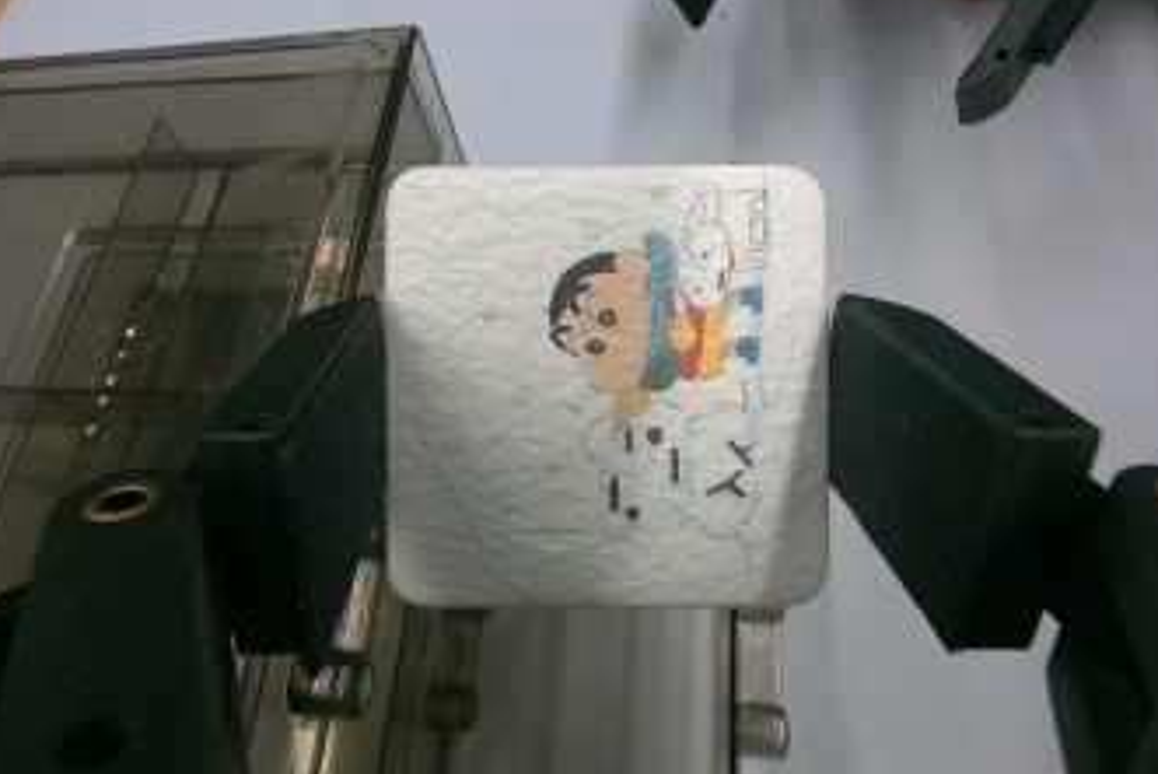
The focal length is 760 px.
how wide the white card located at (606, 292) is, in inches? Approx. 2.2 in.
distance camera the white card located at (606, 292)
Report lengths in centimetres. Approx. 9.7 cm.
